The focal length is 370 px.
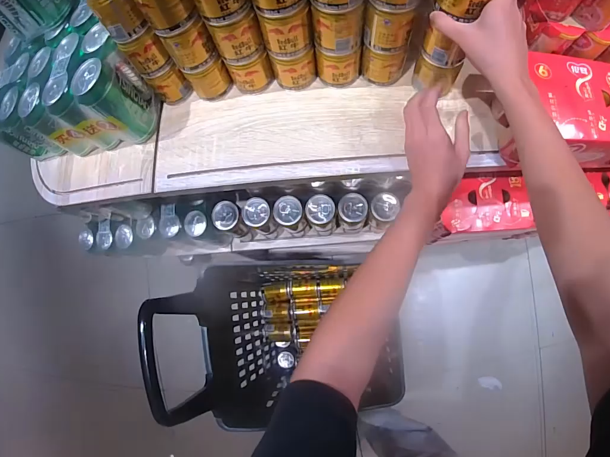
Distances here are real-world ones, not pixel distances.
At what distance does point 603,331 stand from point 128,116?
0.609 metres

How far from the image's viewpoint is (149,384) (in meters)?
0.554

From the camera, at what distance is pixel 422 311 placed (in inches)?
52.76

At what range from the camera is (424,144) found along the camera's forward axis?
41.5 centimetres

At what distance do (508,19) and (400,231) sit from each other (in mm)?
270

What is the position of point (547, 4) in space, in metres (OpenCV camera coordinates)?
(0.274, -0.278, 0.311)

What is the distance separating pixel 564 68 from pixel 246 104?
46.5 cm

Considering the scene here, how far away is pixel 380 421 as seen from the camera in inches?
38.55

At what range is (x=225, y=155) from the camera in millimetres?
529

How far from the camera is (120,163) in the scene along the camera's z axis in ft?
1.826

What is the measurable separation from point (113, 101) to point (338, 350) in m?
0.423

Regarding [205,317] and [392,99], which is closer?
[392,99]

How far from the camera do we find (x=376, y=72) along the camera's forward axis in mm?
487

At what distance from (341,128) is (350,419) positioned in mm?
383

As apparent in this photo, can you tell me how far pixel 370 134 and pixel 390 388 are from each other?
688 mm

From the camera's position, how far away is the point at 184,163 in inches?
20.95

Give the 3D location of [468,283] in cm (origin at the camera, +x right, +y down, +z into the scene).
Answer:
(60.8, 21.4, 128.0)

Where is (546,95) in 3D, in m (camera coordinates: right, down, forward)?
(0.289, -0.167, 0.361)

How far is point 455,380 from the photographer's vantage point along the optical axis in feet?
4.323

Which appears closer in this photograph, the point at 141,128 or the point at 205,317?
the point at 141,128
